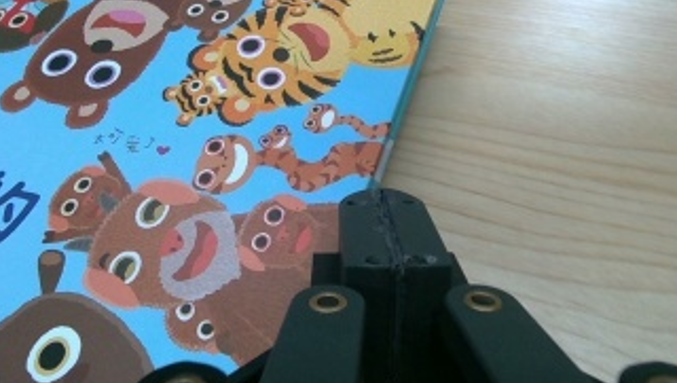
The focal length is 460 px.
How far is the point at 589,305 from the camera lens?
10.9 centimetres

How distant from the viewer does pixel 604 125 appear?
5.21 inches

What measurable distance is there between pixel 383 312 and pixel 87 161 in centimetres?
9.4

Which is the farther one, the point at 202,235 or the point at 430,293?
the point at 202,235

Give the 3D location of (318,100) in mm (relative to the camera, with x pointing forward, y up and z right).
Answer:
(125, 24, -5)

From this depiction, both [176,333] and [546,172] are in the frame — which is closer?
[176,333]

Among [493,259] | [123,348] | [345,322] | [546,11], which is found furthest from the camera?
[546,11]

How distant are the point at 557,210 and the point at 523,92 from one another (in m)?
0.041

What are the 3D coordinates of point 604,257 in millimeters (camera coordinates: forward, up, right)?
(114, -16, 66)

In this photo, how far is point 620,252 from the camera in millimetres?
114

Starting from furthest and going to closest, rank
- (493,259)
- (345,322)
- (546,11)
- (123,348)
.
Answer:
(546,11) → (493,259) → (123,348) → (345,322)

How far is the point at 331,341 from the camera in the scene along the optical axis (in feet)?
0.198

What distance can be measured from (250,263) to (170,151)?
0.135ft

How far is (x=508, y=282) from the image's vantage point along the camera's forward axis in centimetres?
11.4

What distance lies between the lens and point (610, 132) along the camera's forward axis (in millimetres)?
131

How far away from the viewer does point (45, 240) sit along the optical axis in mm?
114

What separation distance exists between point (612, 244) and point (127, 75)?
5.65 inches

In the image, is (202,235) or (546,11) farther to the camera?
(546,11)

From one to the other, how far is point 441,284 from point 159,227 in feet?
0.234

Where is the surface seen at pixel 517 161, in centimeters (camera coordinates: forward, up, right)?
(13.1, 0.8, 5.1)

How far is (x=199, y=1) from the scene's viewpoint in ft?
0.498

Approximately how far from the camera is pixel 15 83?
0.144 m

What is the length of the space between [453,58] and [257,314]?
0.105m
